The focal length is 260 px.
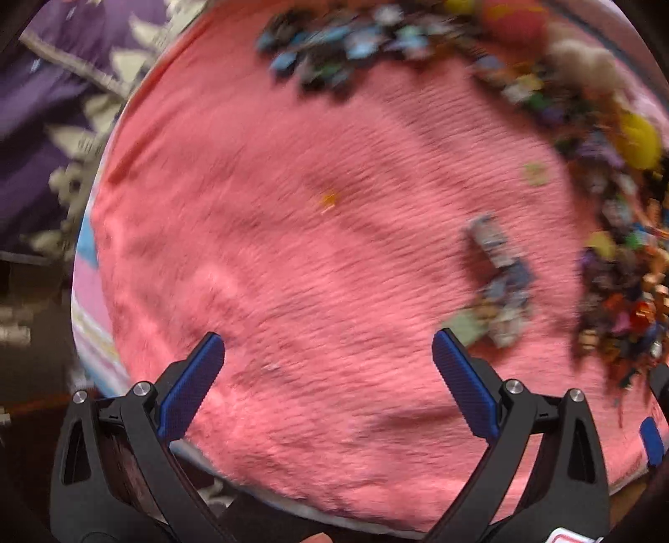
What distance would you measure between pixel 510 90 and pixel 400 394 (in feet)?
0.93

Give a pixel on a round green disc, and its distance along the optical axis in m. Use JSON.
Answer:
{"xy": [535, 173], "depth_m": 0.166}

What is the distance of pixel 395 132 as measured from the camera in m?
0.20

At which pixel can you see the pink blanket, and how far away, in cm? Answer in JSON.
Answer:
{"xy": [292, 272], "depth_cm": 20.4}

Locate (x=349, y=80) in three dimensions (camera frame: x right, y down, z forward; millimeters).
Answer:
(18, -179, 205)

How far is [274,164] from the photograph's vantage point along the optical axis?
217mm

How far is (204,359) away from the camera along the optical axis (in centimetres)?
8.9

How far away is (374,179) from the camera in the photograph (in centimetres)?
20.0

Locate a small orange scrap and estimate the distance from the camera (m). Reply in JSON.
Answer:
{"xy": [328, 199], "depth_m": 0.207}

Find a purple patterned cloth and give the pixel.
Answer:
[50,104]

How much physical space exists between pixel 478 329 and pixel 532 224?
10.4cm

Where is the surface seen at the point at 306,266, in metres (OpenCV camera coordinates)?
(-0.019, 0.001, 0.203)

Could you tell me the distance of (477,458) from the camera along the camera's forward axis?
0.14 m

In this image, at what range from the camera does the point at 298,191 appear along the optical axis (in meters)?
0.21

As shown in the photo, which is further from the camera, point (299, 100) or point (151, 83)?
point (151, 83)

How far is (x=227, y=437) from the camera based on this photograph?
0.17m

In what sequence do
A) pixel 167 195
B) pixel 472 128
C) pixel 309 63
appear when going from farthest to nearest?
1. pixel 167 195
2. pixel 309 63
3. pixel 472 128

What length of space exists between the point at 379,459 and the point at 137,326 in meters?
0.28

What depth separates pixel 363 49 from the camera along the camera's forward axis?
19.6cm

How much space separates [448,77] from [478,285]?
8.24 inches
